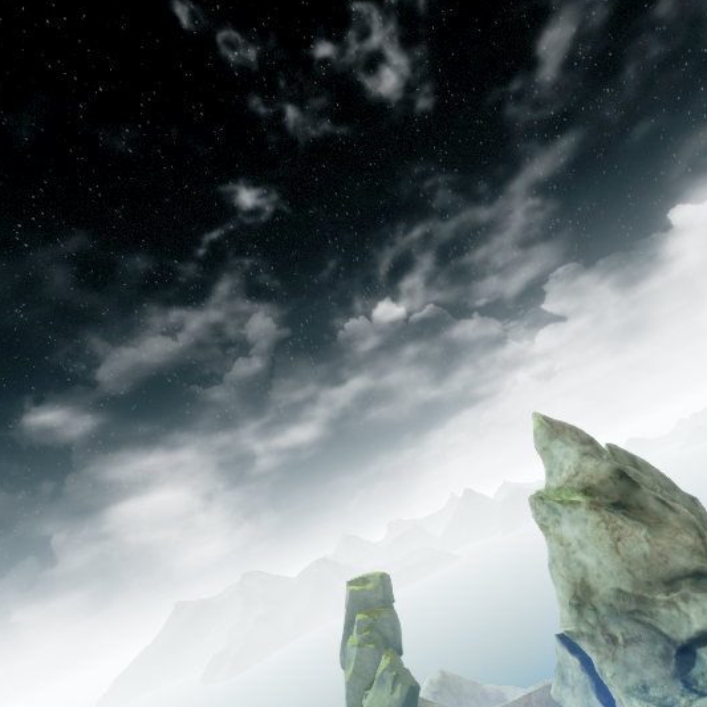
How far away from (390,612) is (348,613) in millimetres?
6530

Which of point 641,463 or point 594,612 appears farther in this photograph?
point 641,463

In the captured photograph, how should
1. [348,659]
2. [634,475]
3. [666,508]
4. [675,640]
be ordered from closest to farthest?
[675,640] → [666,508] → [634,475] → [348,659]

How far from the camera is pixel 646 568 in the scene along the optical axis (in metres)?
32.4

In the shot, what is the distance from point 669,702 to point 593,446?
19168mm

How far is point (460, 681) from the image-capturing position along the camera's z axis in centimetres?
7270

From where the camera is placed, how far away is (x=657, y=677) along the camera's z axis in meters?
30.9

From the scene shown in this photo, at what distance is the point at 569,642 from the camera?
164ft

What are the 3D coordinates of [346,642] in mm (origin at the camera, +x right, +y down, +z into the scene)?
(-703, 40972, 63146)

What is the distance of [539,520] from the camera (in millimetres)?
39055

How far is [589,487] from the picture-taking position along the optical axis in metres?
36.9

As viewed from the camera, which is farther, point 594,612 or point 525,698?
point 525,698

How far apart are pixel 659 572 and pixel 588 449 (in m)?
11.6

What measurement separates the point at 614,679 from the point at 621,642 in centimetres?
249

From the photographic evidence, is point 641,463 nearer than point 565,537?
No

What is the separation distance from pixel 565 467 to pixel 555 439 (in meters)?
3.08

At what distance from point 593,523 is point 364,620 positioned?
3965 centimetres

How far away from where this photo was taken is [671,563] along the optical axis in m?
31.8

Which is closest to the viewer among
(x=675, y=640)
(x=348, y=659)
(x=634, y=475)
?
(x=675, y=640)

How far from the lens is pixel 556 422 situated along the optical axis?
142 ft

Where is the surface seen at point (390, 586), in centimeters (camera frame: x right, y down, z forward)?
(570, 3439, 6473)

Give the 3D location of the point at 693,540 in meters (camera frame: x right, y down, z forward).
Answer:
(26.11, 14.38, 32.26)

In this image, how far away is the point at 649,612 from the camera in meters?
31.9
